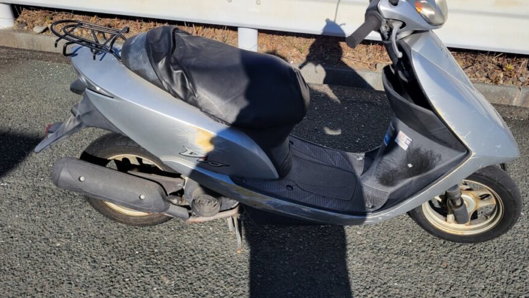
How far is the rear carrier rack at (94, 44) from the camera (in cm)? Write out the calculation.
Endpoints: (49, 25), (129, 32)
True size ≈ 24.0 cm
Apparent size = √((129 - 49)² + (32 - 25)²) = 80 px
Focal length ≈ 460 px
Distance = focal length · true size / apparent size = 460 · 24.0 / 80 = 138.0 cm
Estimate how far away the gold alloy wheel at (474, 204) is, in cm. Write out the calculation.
Endpoints: (410, 212), (503, 212)
True size ≈ 34.3 cm
Apparent size = 503 - 410 = 93 px
Distance = focal length · true size / apparent size = 460 · 34.3 / 93 = 169.7 cm
